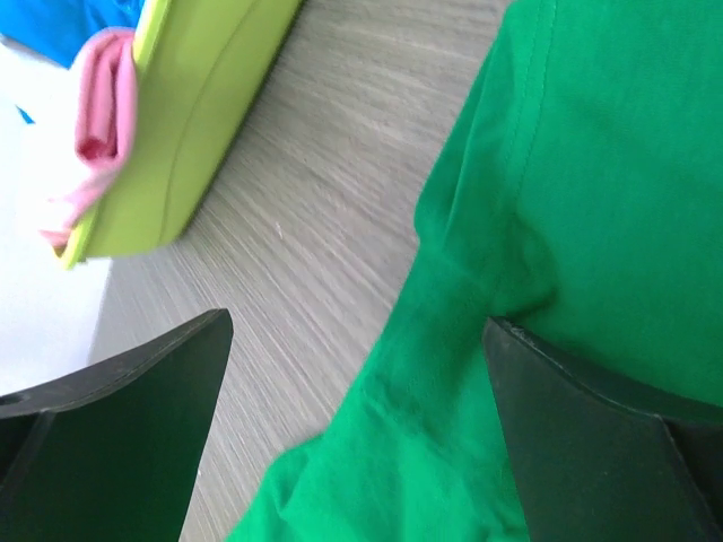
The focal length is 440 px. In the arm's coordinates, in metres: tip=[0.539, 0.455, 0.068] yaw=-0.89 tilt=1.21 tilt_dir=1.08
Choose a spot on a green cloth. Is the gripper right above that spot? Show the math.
Green cloth: at (568, 220)
Going straight down, the gripper lands at: (381, 325)
Offset right in the image ≈ 0.064 m
Offset up in the image ≈ 0.028 m
Image right, in the arm's axes = (cos(yaw), sin(yaw)) = (cos(-0.89), sin(-0.89)) = (0.629, -0.777)
Image up, in the arm's axes = (-sin(yaw), cos(yaw)) = (0.777, 0.629)
Move = offset right × image right + offset up × image up = 0.064 × (0.629, -0.777) + 0.028 × (0.777, 0.629) = (0.062, -0.032) m
Goal = tip + move = (0.539, 0.455) + (0.062, -0.032) = (0.601, 0.423) m
Distance to move = √(0.062² + (-0.032)²) = 0.070 m
Lined up (within 0.02 m)? 0.070 ≥ 0.02, so no
